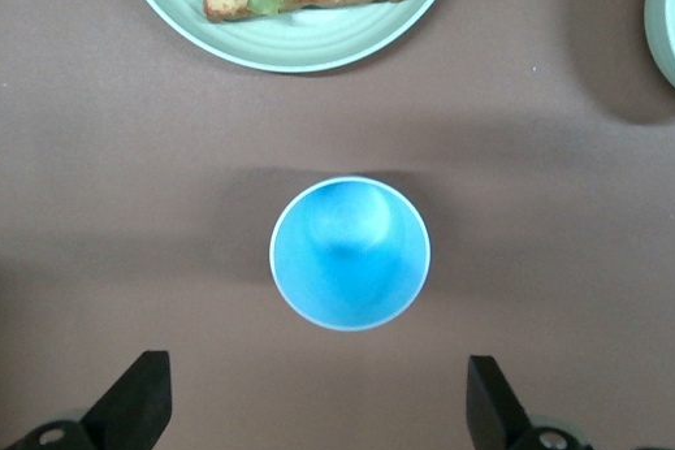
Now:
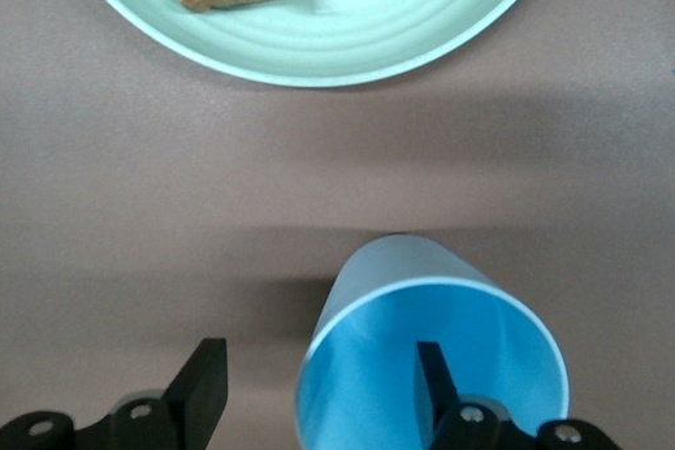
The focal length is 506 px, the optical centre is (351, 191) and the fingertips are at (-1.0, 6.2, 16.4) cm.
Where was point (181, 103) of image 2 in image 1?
[202, 82]
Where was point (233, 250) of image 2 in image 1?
[234, 184]
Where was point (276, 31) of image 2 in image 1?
[266, 36]
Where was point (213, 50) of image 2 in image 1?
[225, 47]
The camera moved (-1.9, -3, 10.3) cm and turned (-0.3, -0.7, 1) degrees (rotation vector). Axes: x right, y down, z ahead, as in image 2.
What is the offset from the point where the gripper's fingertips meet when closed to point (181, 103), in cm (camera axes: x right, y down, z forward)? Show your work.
Match in image 1: (202, 82)
Lens distortion: small
Without the rotation = (202, 82) rotated by (0.3, 0.7, -1) degrees = (207, 82)
Parallax in x = 207 - 181 = 26 px
Pixels from centre = 207 - 351 = -144 px
Depth = (focal length · move right - pixels from centre · move ahead) / parallax = (506 · (-1.9) - (-144) · 10.3) / 26 = (-961.4 - (-1483.2)) / 26 = 521.8 / 26 = 20.1 cm
Right of the camera = (x - centre x) · depth / focal length = (181 - 351) · 20.1 / 506 = -6.8 cm
Down from the camera = (y - centre y) · depth / focal length = (103 - 191) · 20.1 / 506 = -3.5 cm
Offset = (right, down, depth) - fingertips = (-6.8, -3.5, 20.1) - (-1.0, 6.2, 16.4) = (-5.8, -9.7, 3.7) cm
Between the fingers? no
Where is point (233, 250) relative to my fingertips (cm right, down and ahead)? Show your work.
Match in image 1: (234, 184)
Lens distortion: small
Without the rotation = (234, 184) rotated by (0.3, 0.7, -1) degrees = (240, 183)
Parallax in y = 183 - 250 = -67 px
Pixels from centre = 183 - 191 = -8 px
Depth = (focal length · move down - pixels from centre · move ahead) / parallax = (506 · (-3) - (-8) · 10.3) / (-67) = (-1518 - (-82.4)) / (-67) = -1435.6 / (-67) = 21.4 cm
Right of the camera = (x - centre x) · depth / focal length = (233 - 351) · 21.4 / 506 = -5.0 cm
Down from the camera = (y - centre y) · depth / focal length = (250 - 191) · 21.4 / 506 = 2.5 cm
Offset = (right, down, depth) - fingertips = (-5.0, 2.5, 21.4) - (-1.0, 6.2, 16.4) = (-4.0, -3.7, 5.0) cm
Between the fingers? no
